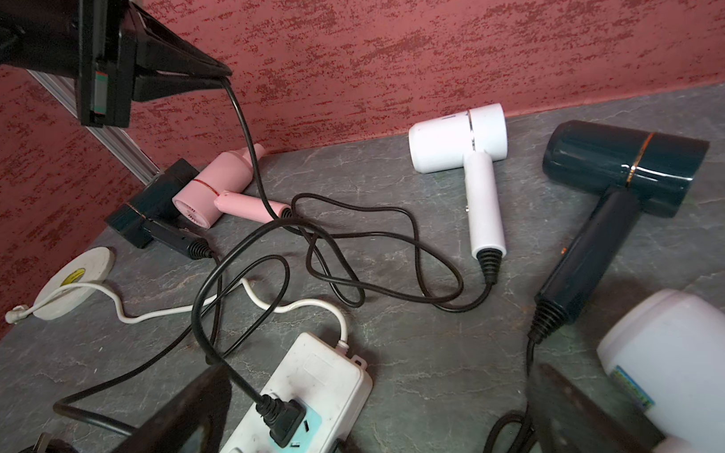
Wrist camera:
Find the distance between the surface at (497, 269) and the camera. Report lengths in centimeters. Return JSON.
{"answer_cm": 28.0}
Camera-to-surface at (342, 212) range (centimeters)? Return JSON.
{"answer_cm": 43.0}
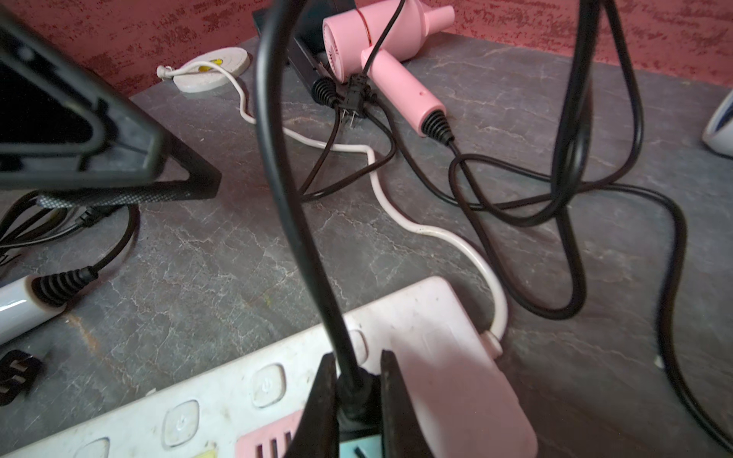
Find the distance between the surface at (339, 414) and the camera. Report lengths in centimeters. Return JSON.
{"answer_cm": 7.0}
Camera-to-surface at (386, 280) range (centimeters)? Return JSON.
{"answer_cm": 17.7}
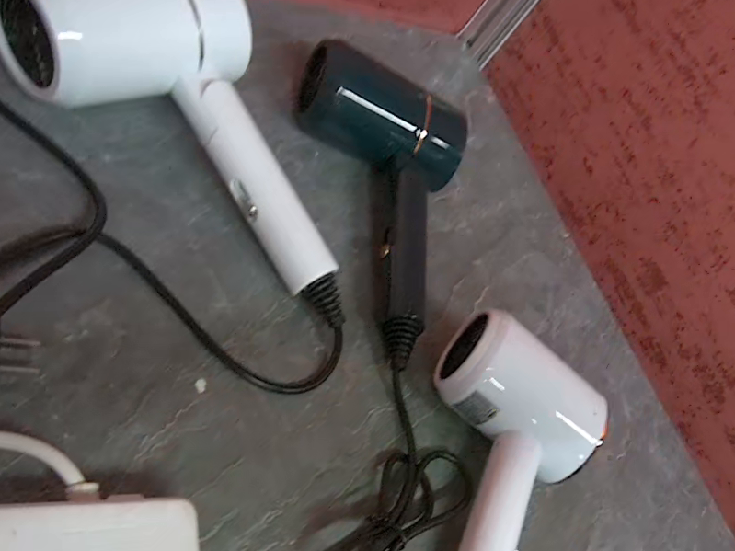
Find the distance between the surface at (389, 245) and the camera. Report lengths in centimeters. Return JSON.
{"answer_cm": 44.9}
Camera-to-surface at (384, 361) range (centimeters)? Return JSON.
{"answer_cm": 42.7}
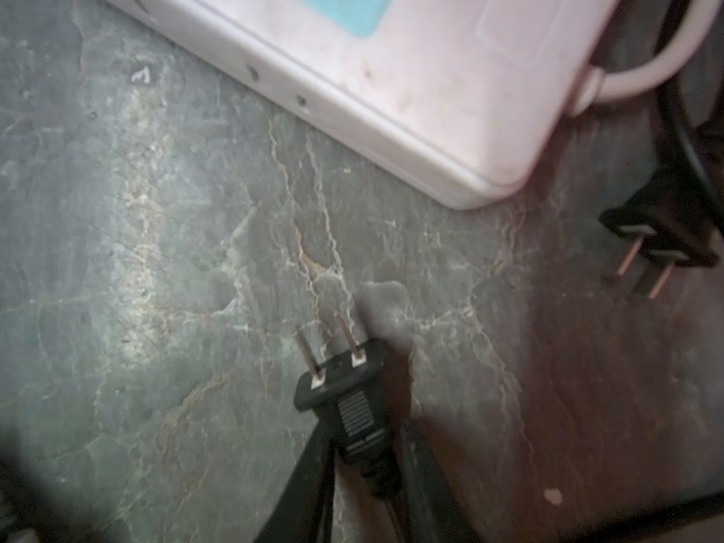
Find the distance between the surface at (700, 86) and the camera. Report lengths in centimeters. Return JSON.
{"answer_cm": 9.8}
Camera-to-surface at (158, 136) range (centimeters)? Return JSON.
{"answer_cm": 8.9}
